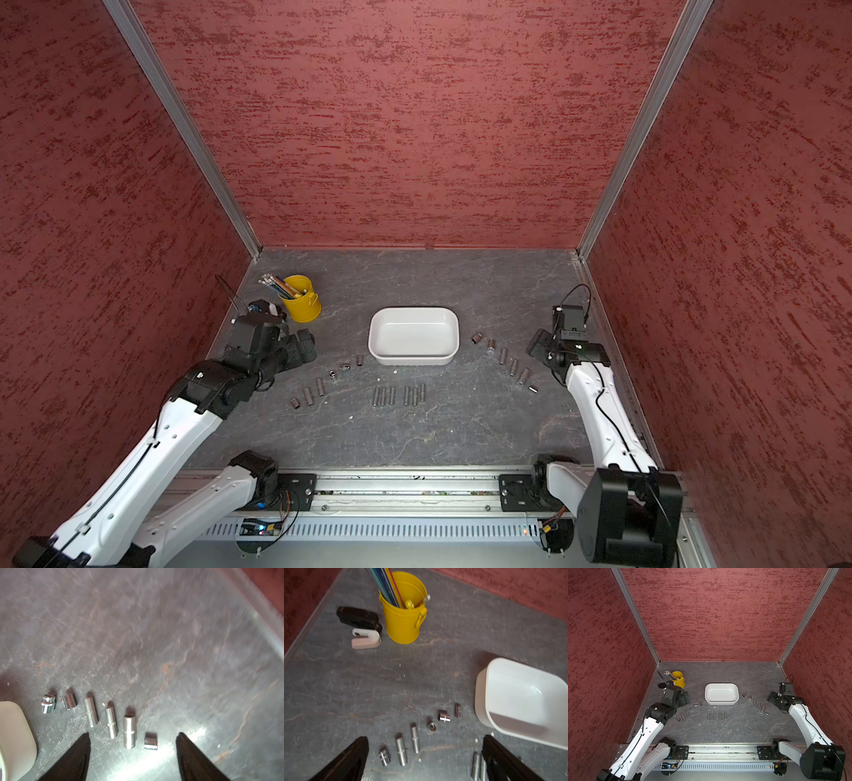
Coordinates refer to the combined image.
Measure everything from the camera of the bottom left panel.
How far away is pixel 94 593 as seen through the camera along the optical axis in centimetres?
23.0

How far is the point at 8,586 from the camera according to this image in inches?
10.08

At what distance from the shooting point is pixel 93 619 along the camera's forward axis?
0.228 meters

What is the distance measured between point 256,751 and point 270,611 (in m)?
0.195

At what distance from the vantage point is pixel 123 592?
0.732 ft

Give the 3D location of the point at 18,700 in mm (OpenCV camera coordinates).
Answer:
(-273, 54, 240)

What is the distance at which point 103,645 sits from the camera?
22.3cm

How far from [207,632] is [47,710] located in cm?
31.2

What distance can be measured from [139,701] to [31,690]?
0.770ft

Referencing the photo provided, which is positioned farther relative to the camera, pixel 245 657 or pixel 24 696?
pixel 24 696

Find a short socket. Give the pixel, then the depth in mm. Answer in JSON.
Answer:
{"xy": [150, 741], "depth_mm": 208}

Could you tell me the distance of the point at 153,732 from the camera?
208mm

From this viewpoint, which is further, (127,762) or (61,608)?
(61,608)

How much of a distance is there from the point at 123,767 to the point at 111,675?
0.155 meters

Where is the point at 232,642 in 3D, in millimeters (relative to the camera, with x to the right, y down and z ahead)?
(141, -47, 200)

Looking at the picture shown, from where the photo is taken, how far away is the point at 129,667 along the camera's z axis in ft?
0.710

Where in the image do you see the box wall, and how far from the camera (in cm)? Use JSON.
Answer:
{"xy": [5, 724], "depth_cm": 18.9}

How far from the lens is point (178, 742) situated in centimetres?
9.6
